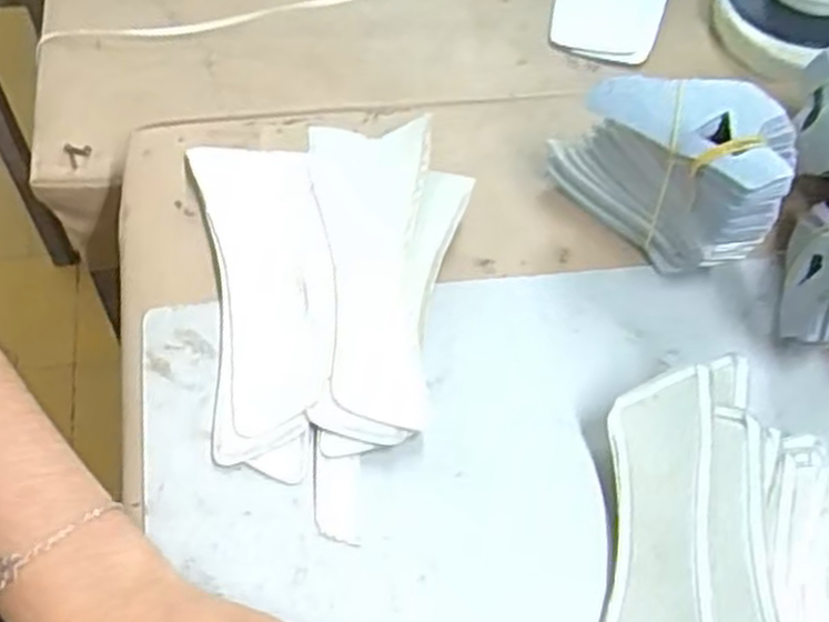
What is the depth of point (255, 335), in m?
0.386
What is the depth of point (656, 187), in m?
0.362
